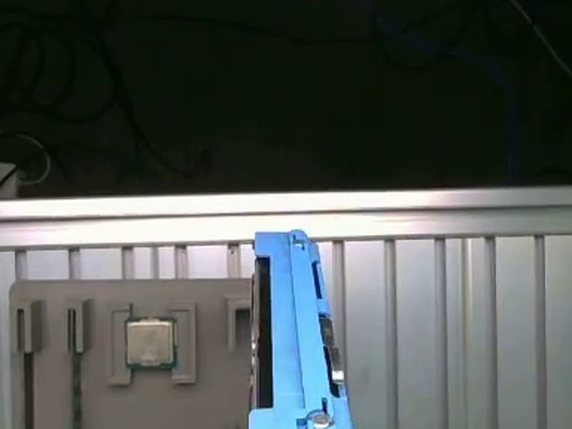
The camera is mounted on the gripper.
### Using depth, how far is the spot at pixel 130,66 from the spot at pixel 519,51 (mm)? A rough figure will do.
They're about 855 mm apart.

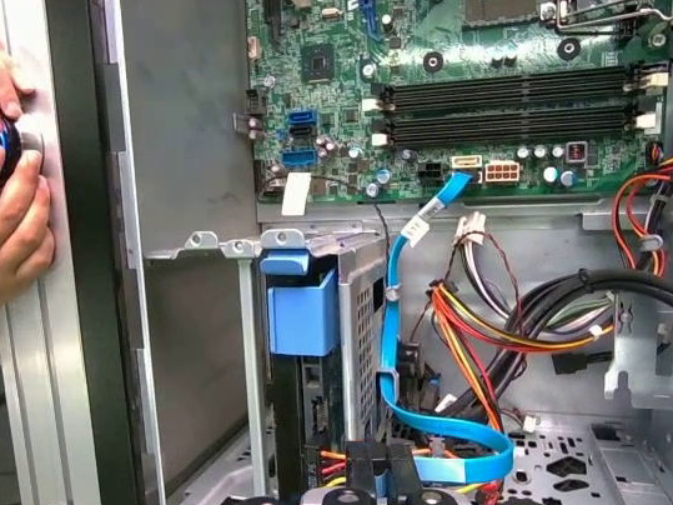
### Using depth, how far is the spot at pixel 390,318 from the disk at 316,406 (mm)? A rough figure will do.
They're about 80 mm apart.

